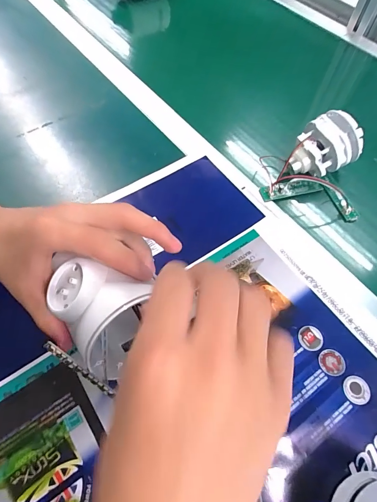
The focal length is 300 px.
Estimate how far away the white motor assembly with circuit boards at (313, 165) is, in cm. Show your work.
Edge pixels: (346, 112), (346, 222)
True size ≈ 13.0 cm
Apparent size = 222 - 112 = 110 px
Depth = focal length * true size / apparent size = 300 * 13.0 / 110 = 35.5 cm
